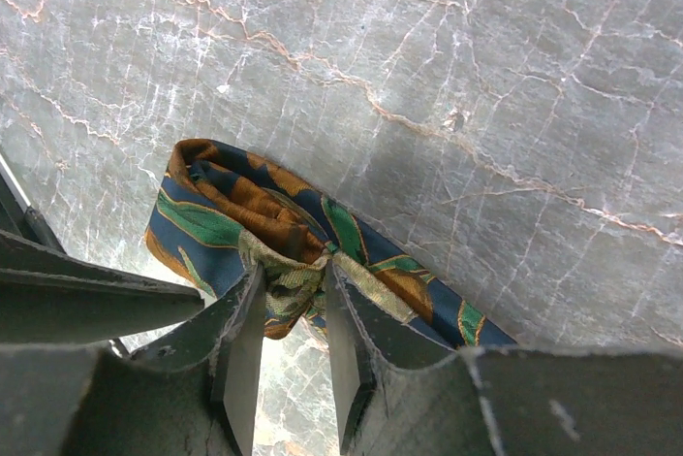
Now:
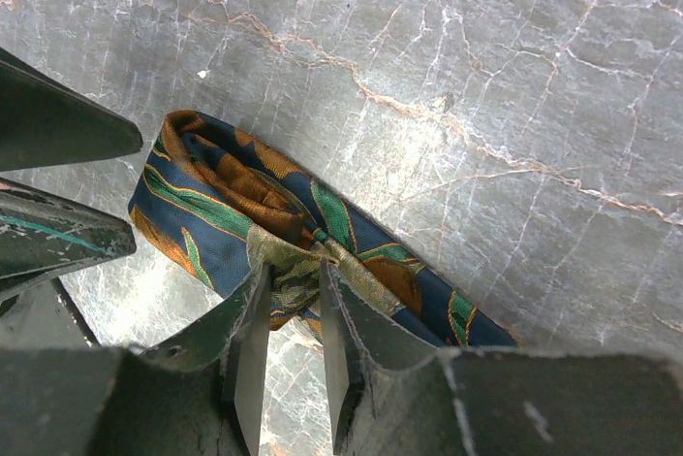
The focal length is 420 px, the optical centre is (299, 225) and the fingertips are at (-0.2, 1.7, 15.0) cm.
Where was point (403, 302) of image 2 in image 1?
[415, 311]
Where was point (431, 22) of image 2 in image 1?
[442, 46]
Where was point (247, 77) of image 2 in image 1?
[265, 92]
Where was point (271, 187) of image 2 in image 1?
[285, 204]
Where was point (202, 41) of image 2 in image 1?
[222, 57]
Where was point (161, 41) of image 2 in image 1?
[182, 56]
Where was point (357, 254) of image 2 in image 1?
[369, 266]
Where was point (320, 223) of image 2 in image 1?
[331, 237]
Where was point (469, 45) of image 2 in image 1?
[478, 68]
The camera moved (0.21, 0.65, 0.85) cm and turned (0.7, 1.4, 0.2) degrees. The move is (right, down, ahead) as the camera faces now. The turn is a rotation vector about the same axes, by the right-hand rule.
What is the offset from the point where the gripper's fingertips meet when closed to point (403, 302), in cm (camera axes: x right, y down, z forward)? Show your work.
Same point in image 1: (415, 311)
Lens distortion: small
Without the rotation = (415, 311) rotated by (-0.7, -1.4, -0.2) degrees = (405, 315)
Shift in y = 315 - 302 = 13 px
Pixels from centre = 315 - 225 = 90 px
Depth = (focal length * move down - pixels from centre * move ahead) / shift = (420 * 0.65 - 90 * 0.85) / 13 = (273 - 76.5) / 13 = 196.5 / 13 = 15.1 cm
Right of the camera = (x - centre x) * depth / focal length = (403 - 299) * 15.1 / 420 = 3.7 cm
Down from the camera = (y - centre y) * depth / focal length = (302 - 225) * 15.1 / 420 = 2.8 cm
From the fingertips = (right, down, depth) - fingertips = (3.7, 2.8, 15.1) - (-0.2, 1.7, 15.0) = (3.9, 1.1, 0.1) cm
Is that point where the fingertips would close? maybe
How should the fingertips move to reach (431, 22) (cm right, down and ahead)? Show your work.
Same point in image 1: (442, 46)
Lens distortion: small
Without the rotation = (442, 46) rotated by (-0.7, -1.4, -0.2) degrees = (429, 53)
Shift in y = 53 - 22 = 31 px
Pixels from centre = 53 - 225 = -172 px
Depth = (focal length * move down - pixels from centre * move ahead) / shift = (420 * 0.65 - (-172) * 0.85) / 31 = (273 - (-146.2)) / 31 = 419.2 / 31 = 13.5 cm
Right of the camera = (x - centre x) * depth / focal length = (431 - 299) * 13.5 / 420 = 4.2 cm
Down from the camera = (y - centre y) * depth / focal length = (22 - 225) * 13.5 / 420 = -6.5 cm
From the fingertips = (right, down, depth) - fingertips = (4.2, -6.5, 13.5) - (-0.2, 1.7, 15.0) = (4.4, -8.2, -1.5) cm
Is that point where the fingertips would close? no
